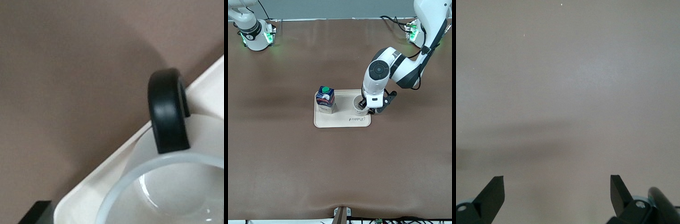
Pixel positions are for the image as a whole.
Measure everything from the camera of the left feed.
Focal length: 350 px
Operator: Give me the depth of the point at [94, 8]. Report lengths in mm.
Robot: Roughly 232mm.
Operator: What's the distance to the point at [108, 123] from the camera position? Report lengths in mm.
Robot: Roughly 250mm.
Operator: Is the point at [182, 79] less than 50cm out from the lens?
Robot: Yes.
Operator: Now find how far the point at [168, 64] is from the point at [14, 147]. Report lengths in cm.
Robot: Roughly 13.1cm.
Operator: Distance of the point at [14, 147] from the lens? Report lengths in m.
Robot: Roughly 0.271m.
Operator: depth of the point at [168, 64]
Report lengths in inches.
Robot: Roughly 9.0in.
